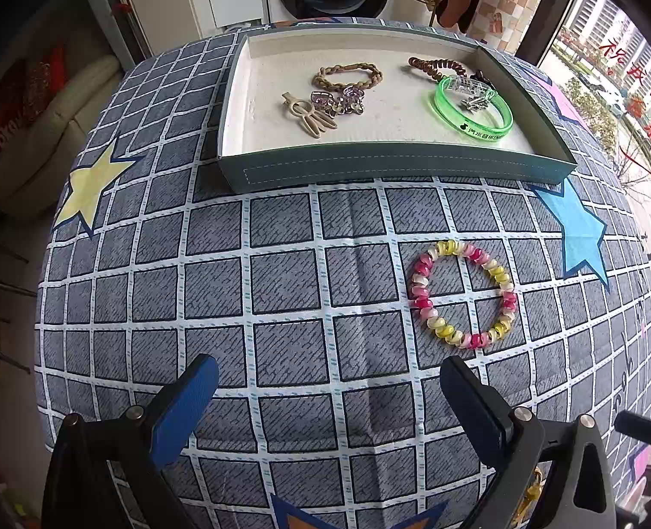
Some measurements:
distance camera the brown coil at pixel (436,68)
Give it in metres. Roughly is fine. Answer in JSON.
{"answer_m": 0.21}
how far is the green-walled tray at pixel (393,164) from the beige clip at pixel (309,114) in real life
Give it in metres. Roughly is fine. Answer in JSON.
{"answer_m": 0.08}
From this vantage point, how far off is the green wristband at pixel (473,111)? Give it in metres. Roughly is fine. Answer in JSON.
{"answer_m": 0.19}
Is the beige clip at pixel (309,114) further away from the camera than the green-walled tray at pixel (393,164)? Answer in JSON.
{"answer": true}
